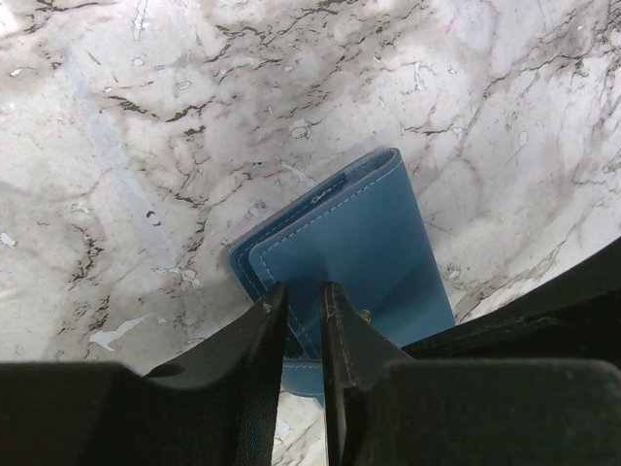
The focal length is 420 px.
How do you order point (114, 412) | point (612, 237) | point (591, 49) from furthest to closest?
point (612, 237)
point (591, 49)
point (114, 412)

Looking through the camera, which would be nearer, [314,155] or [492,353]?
[492,353]

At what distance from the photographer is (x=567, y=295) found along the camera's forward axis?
112mm

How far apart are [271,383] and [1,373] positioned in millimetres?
74

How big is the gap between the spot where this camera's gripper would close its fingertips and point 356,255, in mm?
26

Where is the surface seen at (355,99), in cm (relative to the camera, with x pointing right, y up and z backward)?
(1.8, 5.2, -16.4)

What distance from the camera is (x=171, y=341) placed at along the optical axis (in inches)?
6.18

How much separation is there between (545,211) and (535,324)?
6.07 inches

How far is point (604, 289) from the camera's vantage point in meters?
0.10

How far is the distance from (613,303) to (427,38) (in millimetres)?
123

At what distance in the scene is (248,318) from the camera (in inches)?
4.14

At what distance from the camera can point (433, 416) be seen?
0.101 feet

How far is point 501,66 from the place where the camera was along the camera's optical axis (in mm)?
194

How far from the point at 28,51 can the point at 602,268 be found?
164 mm

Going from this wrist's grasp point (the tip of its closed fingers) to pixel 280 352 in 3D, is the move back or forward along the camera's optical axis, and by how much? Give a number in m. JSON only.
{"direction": "back", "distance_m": 0.027}

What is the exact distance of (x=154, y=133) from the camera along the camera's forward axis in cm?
13.4

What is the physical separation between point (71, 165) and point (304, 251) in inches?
3.05

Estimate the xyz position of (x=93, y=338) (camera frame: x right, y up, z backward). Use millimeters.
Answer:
(-73, -36, -143)

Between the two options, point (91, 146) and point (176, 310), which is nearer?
point (91, 146)

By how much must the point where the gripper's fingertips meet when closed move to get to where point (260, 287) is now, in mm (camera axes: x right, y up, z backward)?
(-16, 0, -10)

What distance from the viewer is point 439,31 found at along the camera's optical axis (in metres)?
0.17

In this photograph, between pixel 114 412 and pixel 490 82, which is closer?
pixel 114 412

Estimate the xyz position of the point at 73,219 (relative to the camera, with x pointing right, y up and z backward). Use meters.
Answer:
(-0.073, 0.004, -0.131)

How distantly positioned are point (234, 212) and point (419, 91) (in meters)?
0.09

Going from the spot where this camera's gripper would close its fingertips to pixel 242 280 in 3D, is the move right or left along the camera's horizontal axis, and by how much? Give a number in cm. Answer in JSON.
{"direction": "left", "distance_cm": 2.3}

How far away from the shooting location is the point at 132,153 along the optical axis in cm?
13.3

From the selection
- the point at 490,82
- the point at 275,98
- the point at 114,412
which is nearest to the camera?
the point at 114,412
